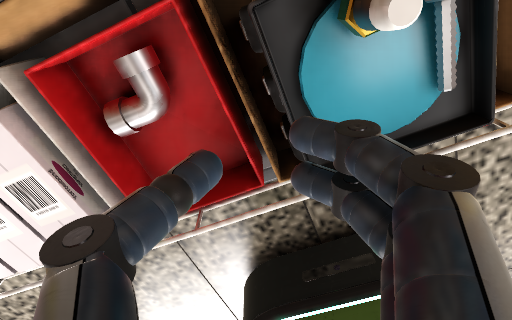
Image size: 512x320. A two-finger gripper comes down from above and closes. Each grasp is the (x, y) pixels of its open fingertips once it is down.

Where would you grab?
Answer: [[122, 81], [181, 108]]

